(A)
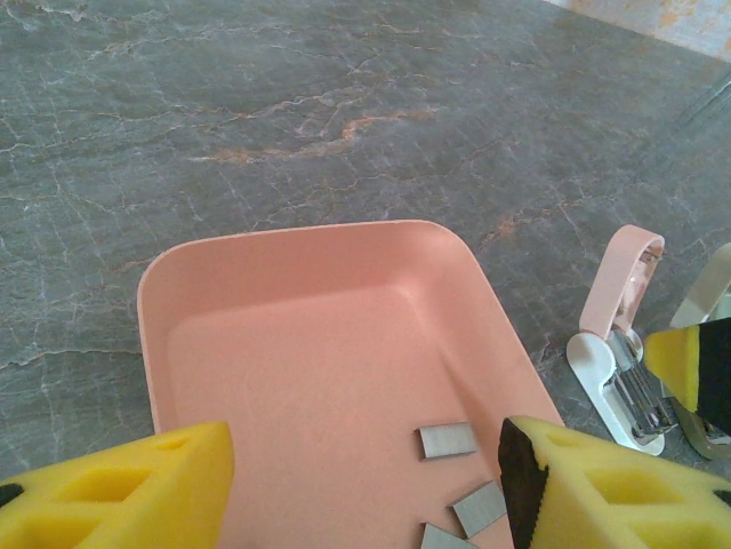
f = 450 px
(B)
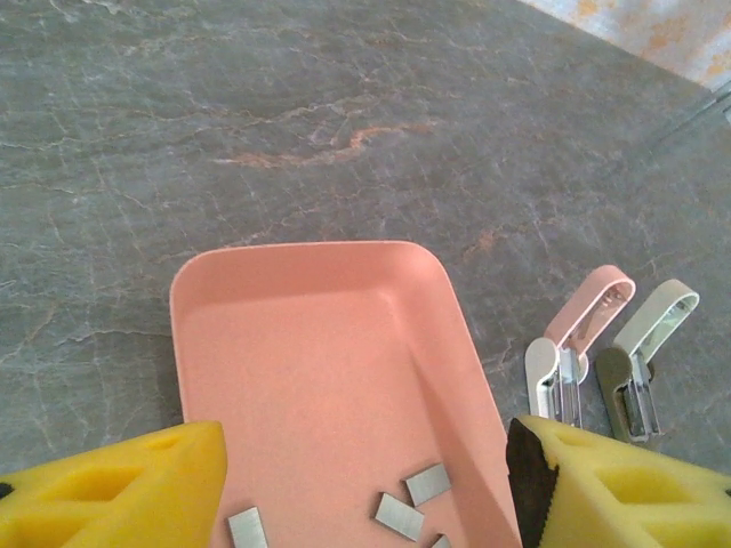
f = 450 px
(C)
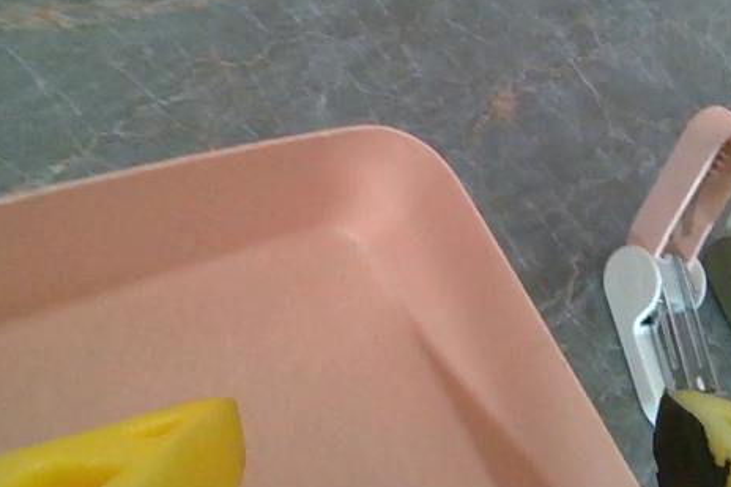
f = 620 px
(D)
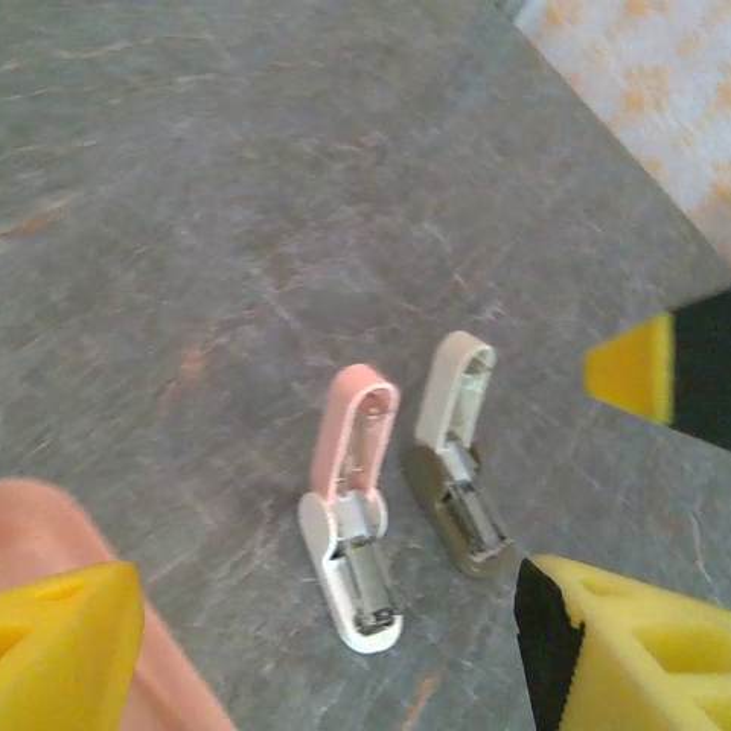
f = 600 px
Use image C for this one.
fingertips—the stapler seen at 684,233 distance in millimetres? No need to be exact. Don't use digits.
one hundred sixty-four millimetres
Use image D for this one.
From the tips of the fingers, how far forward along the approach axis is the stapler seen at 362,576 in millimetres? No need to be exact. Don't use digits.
one hundred eight millimetres
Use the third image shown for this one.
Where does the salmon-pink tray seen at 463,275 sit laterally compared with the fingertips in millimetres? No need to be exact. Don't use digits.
right by four millimetres
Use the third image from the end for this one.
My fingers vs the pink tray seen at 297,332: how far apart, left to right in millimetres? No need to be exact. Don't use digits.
left by thirty-four millimetres
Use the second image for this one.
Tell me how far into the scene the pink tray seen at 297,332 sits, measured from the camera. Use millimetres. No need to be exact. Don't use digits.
two hundred twenty-five millimetres
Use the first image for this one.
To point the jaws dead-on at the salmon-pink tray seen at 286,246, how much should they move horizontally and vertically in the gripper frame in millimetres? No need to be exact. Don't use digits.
left by thirty-one millimetres; up by seven millimetres
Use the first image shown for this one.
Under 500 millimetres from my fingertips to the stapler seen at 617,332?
yes
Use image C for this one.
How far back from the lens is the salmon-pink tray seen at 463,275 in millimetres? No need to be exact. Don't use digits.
one hundred sixty-seven millimetres
